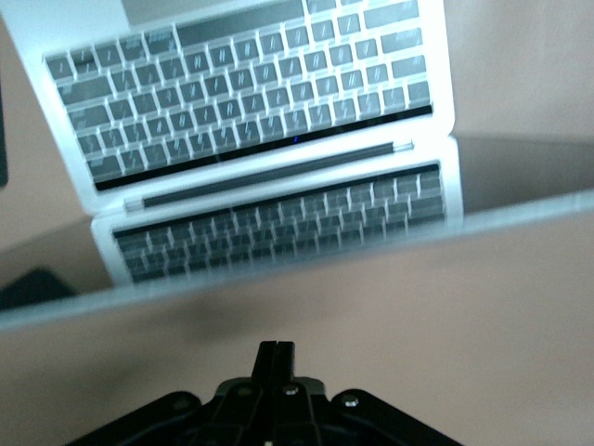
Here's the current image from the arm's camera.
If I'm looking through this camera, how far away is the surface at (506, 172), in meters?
0.282 m
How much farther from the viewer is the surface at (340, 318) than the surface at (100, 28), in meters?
0.073 m
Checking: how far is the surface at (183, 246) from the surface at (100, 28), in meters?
0.170 m
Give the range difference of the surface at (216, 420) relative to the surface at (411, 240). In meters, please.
-0.070 m
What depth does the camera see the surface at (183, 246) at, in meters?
0.297 m
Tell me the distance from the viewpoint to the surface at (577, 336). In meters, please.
0.333 m
